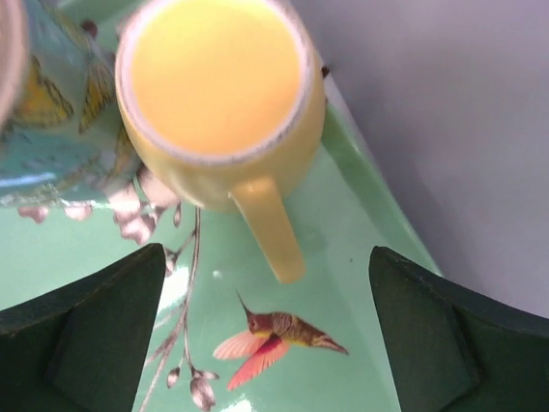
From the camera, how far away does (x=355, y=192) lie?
0.210 meters

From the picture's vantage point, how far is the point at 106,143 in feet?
0.504

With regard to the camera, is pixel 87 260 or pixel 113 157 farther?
pixel 87 260

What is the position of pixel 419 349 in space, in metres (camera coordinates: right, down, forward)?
(0.038, 0.038, 0.100)

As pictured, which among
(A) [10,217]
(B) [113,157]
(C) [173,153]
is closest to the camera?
(C) [173,153]

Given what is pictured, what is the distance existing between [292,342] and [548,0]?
0.240 meters

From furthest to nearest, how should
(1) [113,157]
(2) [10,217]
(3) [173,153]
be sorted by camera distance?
(2) [10,217], (1) [113,157], (3) [173,153]

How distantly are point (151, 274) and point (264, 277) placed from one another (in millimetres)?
86

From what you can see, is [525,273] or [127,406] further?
[525,273]

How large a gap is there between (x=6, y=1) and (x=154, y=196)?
0.122 meters

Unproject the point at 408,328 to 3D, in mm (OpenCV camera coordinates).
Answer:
(38, 35, 108)

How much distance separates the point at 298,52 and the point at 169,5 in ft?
0.123

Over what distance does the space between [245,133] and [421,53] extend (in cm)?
15.4

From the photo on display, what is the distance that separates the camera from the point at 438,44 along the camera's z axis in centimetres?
21.1

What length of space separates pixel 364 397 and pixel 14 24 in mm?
223

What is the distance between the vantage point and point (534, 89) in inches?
8.39

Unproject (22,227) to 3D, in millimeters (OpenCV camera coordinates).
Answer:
(-137, 12, 205)

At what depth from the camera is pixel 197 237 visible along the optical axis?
0.208 metres

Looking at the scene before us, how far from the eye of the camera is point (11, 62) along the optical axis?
3.73 inches

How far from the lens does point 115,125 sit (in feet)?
0.507

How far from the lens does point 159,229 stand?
0.679 ft

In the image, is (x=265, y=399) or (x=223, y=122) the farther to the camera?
(x=265, y=399)

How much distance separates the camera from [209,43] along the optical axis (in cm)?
10.4
